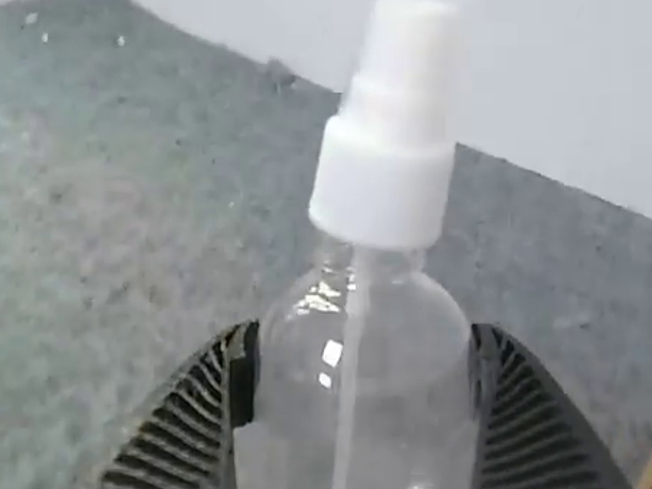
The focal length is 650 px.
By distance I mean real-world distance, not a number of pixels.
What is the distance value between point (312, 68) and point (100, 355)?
13.72 inches

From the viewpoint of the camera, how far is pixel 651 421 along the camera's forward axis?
0.37 metres

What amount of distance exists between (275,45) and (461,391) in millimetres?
558

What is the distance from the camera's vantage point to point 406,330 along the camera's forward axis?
119 mm

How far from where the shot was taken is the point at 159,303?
413mm

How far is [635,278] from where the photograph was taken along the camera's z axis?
447mm

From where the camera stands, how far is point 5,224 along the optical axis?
0.45m

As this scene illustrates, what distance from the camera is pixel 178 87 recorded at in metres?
0.58

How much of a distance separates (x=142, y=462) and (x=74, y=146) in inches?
18.51

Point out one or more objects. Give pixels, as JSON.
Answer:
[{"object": "clear bottle", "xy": [350, 369]}]

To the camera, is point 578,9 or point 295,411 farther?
point 578,9

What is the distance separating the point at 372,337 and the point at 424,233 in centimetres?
2.2

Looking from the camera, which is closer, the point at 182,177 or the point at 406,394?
the point at 406,394

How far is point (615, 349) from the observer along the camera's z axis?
1.333 feet

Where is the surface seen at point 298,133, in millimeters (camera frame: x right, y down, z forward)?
(-23, -92, 541)

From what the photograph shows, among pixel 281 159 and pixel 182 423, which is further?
pixel 281 159

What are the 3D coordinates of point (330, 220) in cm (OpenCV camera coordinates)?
(0.1, -0.4, 10.9)

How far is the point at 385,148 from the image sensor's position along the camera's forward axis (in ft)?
0.34
